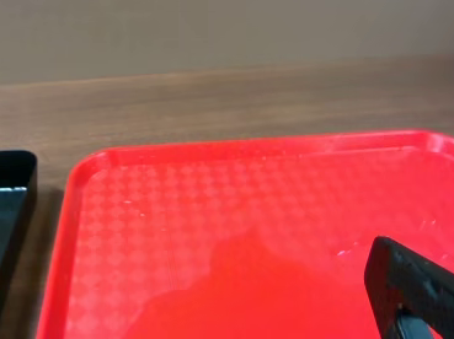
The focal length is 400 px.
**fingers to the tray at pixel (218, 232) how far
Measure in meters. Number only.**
0.241

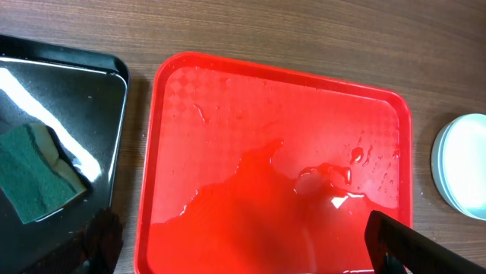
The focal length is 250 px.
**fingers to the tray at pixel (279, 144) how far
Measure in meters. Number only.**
0.260

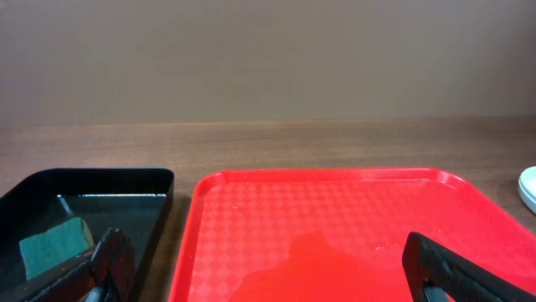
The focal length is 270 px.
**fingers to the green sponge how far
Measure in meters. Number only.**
0.273

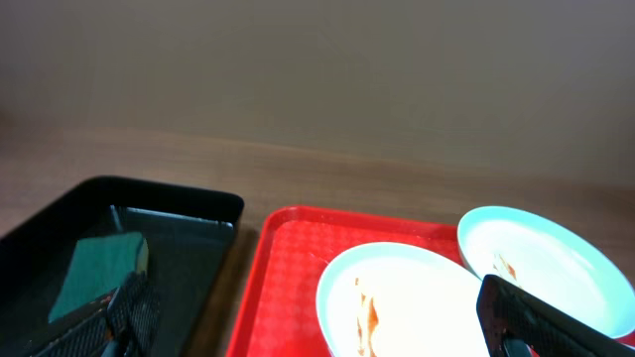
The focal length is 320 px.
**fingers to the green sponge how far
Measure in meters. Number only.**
0.260

